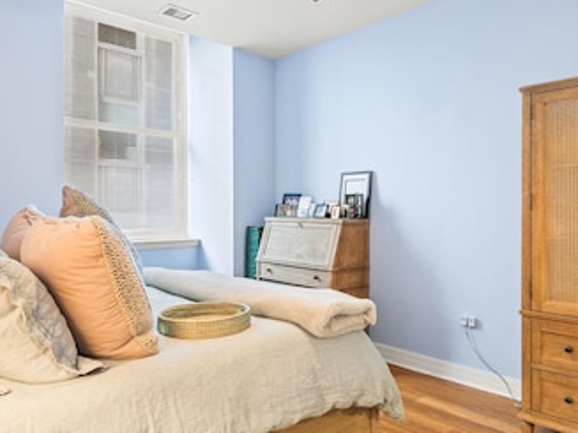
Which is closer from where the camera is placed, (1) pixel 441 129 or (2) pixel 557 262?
(2) pixel 557 262

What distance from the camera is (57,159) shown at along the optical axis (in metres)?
3.04

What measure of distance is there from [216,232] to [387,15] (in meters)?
2.16

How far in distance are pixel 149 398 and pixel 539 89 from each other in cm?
208

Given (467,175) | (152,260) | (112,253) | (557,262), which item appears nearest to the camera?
(112,253)

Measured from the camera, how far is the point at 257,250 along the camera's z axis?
4026mm

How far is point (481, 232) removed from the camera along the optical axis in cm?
300

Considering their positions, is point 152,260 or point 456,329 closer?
point 456,329

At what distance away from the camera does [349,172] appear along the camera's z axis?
146 inches

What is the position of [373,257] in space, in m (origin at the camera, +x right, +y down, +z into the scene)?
(0.62, 0.29, 3.59)

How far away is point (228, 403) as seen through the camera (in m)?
1.43

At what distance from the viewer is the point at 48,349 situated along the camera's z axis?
47.3 inches

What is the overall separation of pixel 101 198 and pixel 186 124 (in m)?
1.00

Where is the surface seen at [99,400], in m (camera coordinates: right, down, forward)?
(-0.47, 0.45, 1.20)

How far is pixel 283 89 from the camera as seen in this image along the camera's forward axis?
423cm

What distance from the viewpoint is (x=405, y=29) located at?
3.34 m

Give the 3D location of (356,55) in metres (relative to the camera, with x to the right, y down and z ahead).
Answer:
(0.51, -1.22, 3.65)

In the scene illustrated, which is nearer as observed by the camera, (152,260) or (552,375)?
(552,375)

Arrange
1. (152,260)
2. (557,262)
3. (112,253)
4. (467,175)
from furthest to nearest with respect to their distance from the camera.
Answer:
(152,260) → (467,175) → (557,262) → (112,253)

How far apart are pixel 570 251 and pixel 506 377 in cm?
106

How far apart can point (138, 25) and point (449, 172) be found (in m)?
2.63

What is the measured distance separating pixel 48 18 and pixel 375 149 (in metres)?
2.33

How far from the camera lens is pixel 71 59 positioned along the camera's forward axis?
3437 mm
